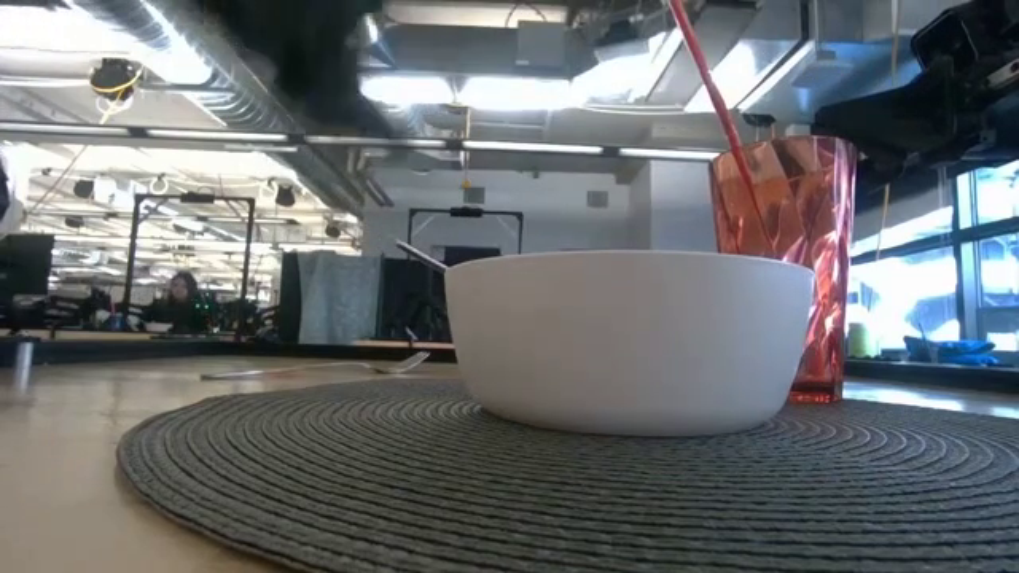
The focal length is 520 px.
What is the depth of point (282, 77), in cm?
36.1
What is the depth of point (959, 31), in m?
0.375
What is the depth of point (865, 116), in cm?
37.4
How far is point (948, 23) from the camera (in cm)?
38.1
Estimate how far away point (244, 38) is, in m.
0.350
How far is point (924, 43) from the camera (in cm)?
40.5
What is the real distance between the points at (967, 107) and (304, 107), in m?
0.478
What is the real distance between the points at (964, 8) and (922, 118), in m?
0.083
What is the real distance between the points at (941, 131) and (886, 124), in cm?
3.2
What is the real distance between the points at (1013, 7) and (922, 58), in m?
0.065
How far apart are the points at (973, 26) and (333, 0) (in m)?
0.445
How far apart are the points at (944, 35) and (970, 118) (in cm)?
8.6
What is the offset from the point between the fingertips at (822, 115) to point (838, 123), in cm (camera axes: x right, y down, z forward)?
0.8, 0.8, -0.6
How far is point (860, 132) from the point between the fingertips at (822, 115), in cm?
2.9
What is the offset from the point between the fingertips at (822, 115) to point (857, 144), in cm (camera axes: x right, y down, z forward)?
3.2, 1.9, 0.9
